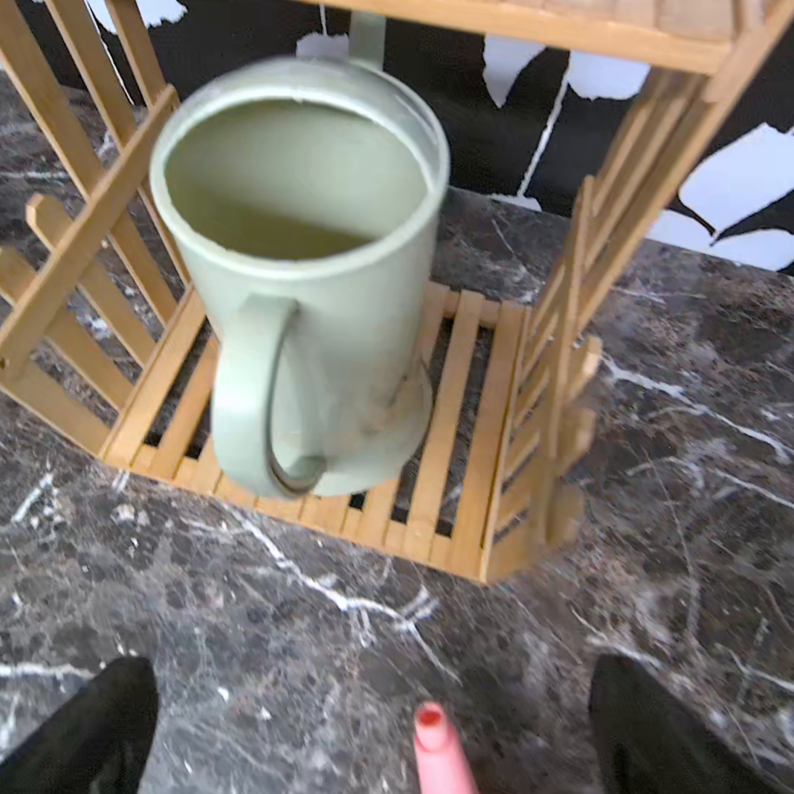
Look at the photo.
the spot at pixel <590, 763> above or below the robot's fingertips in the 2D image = Below.
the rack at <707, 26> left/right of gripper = Right.
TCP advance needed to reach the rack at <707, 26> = 0.11 m.
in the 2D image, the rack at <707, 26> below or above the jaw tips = Above.
